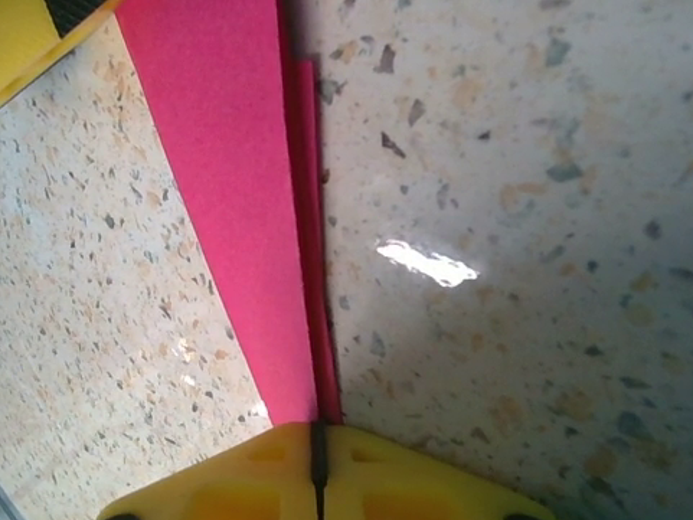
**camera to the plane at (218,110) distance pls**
It's 3.4 in away.

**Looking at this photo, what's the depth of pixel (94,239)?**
About 5.1 in from the camera.

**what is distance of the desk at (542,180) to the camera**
Somewhere near 2.4 in.

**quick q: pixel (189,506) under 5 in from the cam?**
Yes

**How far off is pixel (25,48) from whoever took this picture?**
3.3 in from the camera.

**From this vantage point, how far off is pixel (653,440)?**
That's 2.4 in.

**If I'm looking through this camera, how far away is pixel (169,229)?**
Approximately 4.2 in.

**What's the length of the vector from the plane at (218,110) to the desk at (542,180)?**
Somewhere around 2.0 in.

